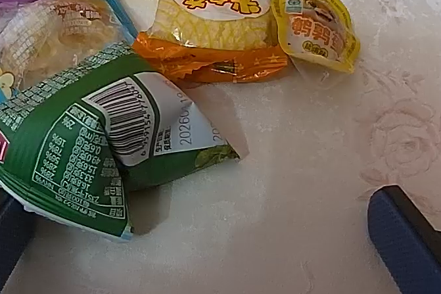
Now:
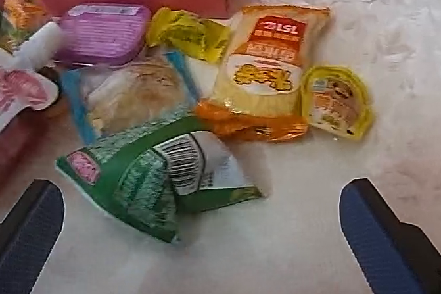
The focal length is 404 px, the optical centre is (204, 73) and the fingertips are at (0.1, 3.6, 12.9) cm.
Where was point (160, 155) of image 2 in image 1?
[92, 110]
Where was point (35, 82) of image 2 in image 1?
out of view
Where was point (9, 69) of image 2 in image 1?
out of view
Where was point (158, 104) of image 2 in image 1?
[84, 45]
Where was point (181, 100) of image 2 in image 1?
[113, 37]
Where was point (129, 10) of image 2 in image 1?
out of view
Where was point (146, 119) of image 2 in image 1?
[70, 65]
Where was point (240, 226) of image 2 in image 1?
[213, 200]
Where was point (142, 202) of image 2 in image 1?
[74, 183]
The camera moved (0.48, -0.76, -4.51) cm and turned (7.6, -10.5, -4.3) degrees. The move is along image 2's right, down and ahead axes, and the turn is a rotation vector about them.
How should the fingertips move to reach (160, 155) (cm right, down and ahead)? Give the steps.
Same point in image 1: (92, 110)
Lens distortion: small
Without the rotation = (92, 110) rotated by (-7.6, 10.5, 4.3) degrees = (163, 157)
Shift in x = 163 - 160 = 3 px, too small to triangulate
Depth ≈ 13.4 cm
Right of the camera = (x - centre x) × depth / focal length = (160 - 204) × 13.4 / 404 = -1.5 cm
Down from the camera = (y - centre y) × depth / focal length = (155 - 73) × 13.4 / 404 = 2.7 cm
From the fingertips = (right, down, depth) - fingertips = (-1.5, 2.7, 13.4) - (0.1, 3.6, 12.9) = (-1.6, -0.9, 0.5) cm
Would the fingertips close on that exact spot? maybe
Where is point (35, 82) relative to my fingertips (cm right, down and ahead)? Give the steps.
Same point in image 1: out of view, so can't triangulate
Depth ≈ 17.8 cm
Right of the camera ≈ -7.9 cm
Down from the camera ≈ 0.4 cm
From the fingertips = (right, down, depth) - fingertips = (-7.9, 0.4, 17.8) - (0.1, 3.6, 12.9) = (-8.0, -3.2, 4.9) cm
Would the fingertips close on that exact spot? no
